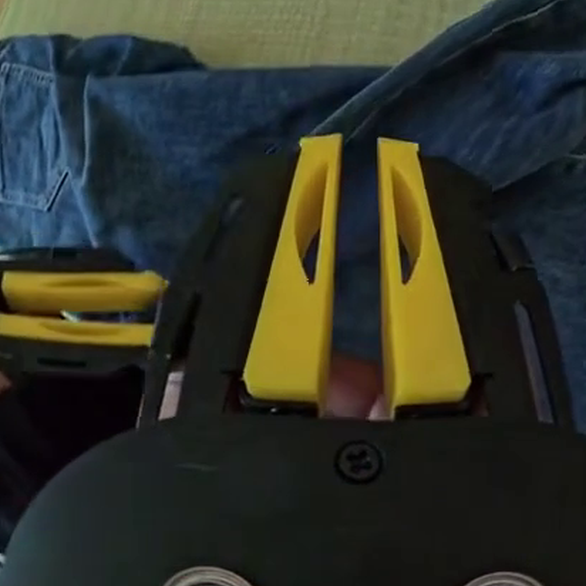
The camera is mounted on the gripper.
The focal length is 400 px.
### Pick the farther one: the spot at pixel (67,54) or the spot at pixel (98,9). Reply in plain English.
The spot at pixel (98,9), I'd say.

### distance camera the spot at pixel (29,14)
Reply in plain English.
About 50 cm.

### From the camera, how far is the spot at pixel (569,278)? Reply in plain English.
Estimated at 23 cm.

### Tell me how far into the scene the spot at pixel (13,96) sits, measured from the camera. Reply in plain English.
Looks like 40 cm.

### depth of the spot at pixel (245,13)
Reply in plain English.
Maybe 33 cm.

